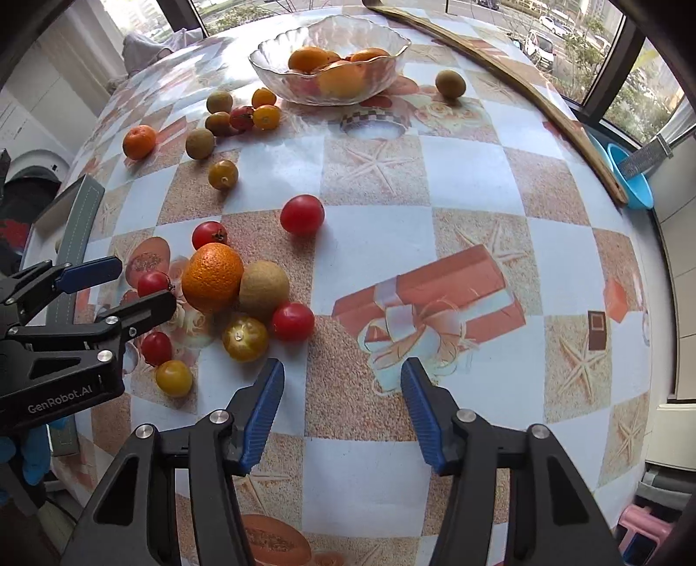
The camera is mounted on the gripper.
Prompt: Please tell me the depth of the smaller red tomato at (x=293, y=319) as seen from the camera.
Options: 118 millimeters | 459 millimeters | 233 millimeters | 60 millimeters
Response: 118 millimeters

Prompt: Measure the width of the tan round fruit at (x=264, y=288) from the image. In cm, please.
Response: 2.4 centimeters

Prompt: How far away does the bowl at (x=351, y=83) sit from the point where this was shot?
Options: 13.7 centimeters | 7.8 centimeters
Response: 13.7 centimeters

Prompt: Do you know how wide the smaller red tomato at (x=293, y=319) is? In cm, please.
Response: 1.9 centimeters

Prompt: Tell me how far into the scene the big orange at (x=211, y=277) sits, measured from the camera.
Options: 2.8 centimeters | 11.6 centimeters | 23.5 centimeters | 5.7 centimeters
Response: 11.6 centimeters

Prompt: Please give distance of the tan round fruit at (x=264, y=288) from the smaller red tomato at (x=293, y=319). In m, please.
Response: 0.020 meters

